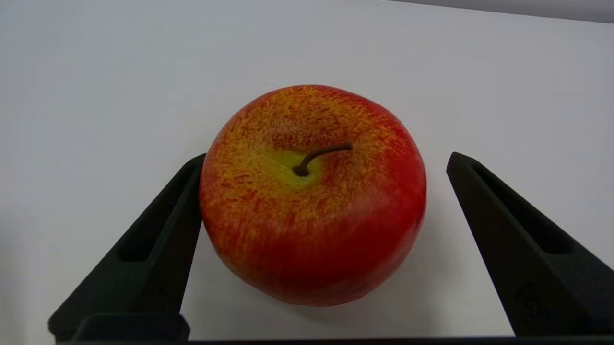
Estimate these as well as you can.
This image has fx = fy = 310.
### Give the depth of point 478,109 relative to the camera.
18.2 centimeters

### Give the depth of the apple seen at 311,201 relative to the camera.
8.5 centimeters

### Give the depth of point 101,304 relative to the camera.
6.3 centimeters

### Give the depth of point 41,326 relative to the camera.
14.7 centimeters

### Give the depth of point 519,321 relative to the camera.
8.1 centimeters

